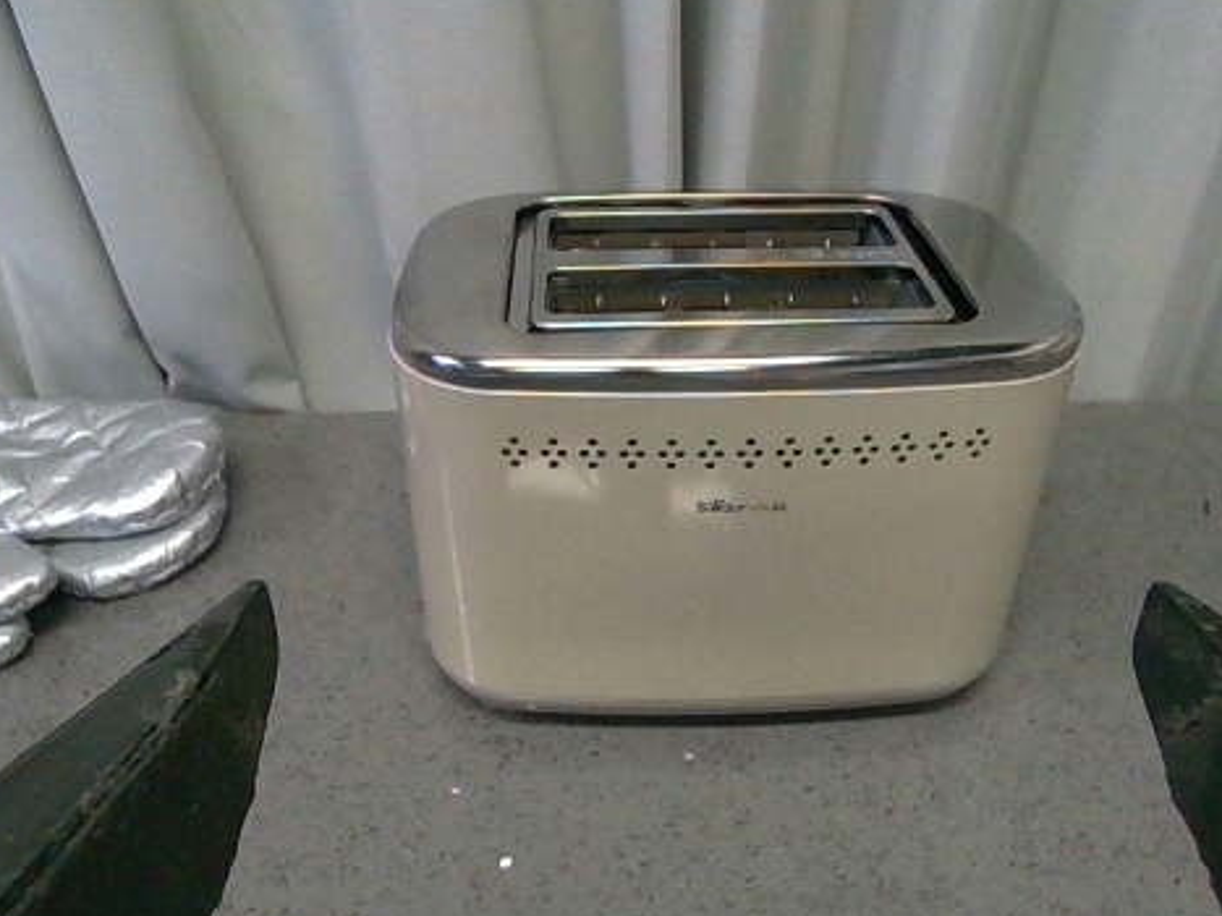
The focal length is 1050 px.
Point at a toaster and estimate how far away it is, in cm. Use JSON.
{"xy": [731, 435], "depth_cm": 34.9}
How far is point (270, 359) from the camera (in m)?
0.630
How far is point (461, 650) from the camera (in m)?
0.415
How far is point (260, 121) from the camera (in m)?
0.579
